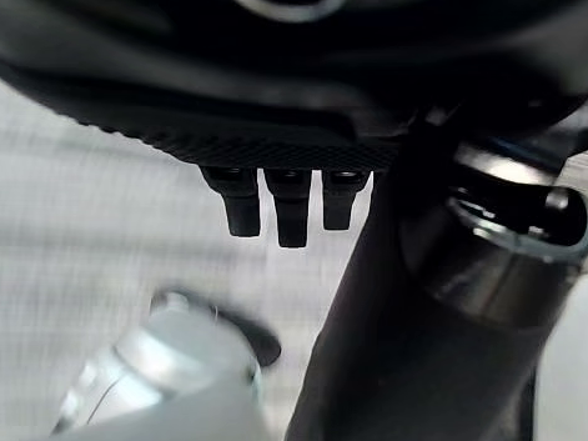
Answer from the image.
[request] Is the spot at pixel x=381, y=118 at less than 10 centimeters from the camera? Write 1 for yes and 0 for no.
[reply] 1
[request] How far away from the viewer does the spot at pixel x=332, y=339 sit? (Unit: cm) Number only.
[reply] 9.1
[request] The spot at pixel x=332, y=339 is how far from the spot at pixel x=326, y=129? (Unit: cm) Number only.
[reply] 5.1
[request] please estimate depth for the spot at pixel x=221, y=284
(Unit: cm) Number only.
[reply] 56.0
[request] Depth reading at the spot at pixel x=503, y=181? (Unit: cm) Number only.
[reply] 6.1
